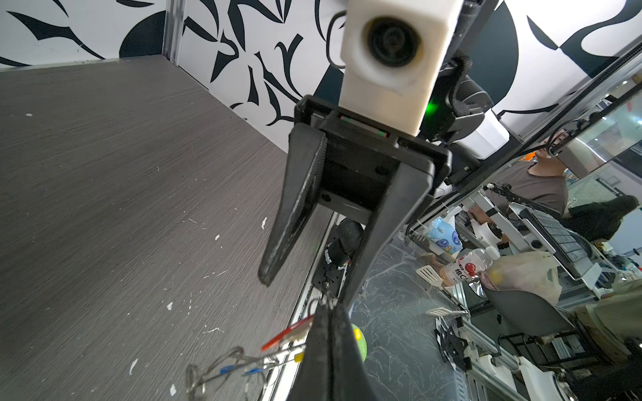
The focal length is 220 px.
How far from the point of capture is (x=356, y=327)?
1.620ft

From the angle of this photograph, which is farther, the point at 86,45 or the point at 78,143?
the point at 86,45

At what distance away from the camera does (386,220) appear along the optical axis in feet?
0.366

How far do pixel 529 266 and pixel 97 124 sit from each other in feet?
5.813

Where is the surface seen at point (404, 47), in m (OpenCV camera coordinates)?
(0.025, -0.044, 0.074)

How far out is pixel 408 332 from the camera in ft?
1.914

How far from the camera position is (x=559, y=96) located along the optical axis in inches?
21.73

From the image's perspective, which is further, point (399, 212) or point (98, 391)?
point (98, 391)

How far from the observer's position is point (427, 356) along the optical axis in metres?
0.572

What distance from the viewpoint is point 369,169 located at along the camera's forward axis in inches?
5.33

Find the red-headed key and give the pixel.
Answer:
(288,334)

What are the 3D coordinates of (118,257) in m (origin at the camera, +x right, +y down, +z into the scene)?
(-0.336, 0.099, 0.357)

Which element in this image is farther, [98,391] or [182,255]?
[182,255]

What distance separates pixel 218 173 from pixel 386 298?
0.540 meters

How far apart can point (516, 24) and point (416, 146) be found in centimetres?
62.6

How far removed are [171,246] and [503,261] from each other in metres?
1.553

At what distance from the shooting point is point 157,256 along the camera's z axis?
0.387 m

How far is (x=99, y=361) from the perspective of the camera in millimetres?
286
